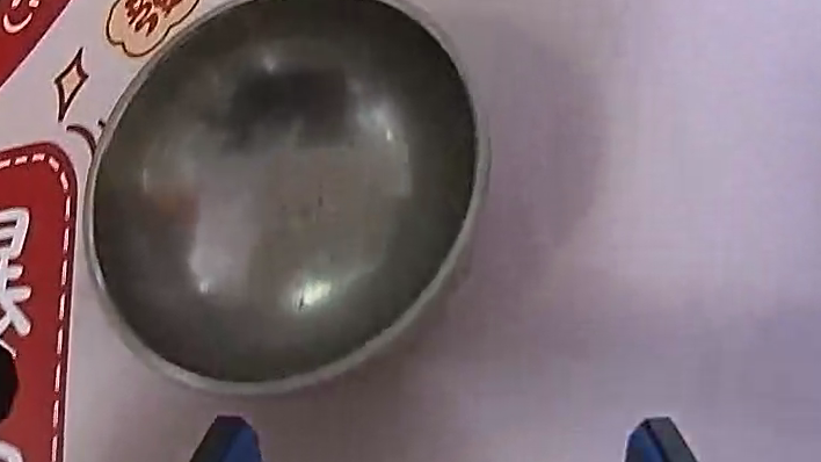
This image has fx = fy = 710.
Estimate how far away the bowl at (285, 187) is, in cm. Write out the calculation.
True size ≈ 10.7 cm
Edge pixels: (151, 354), (419, 22)
Apparent size = √((419 - 151)² + (354 - 22)²) = 427 px
Depth = focal length · true size / apparent size = 710 · 10.7 / 427 = 17.8 cm
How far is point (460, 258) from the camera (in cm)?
15.2
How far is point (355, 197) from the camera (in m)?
0.19
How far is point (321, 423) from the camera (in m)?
0.21
